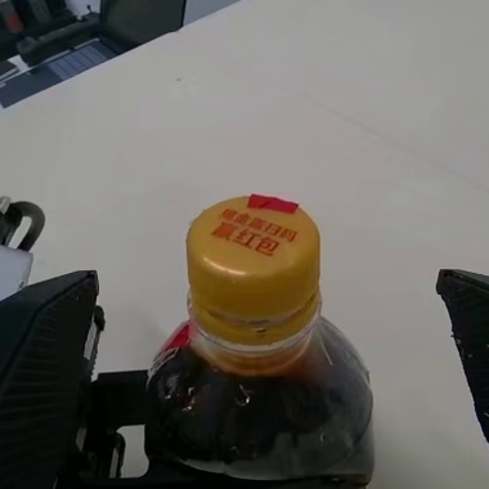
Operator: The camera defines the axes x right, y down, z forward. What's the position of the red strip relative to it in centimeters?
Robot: (1.0, -0.7, 11.0)
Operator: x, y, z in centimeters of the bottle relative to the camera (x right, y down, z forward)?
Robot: (1.1, 3.7, 11.8)
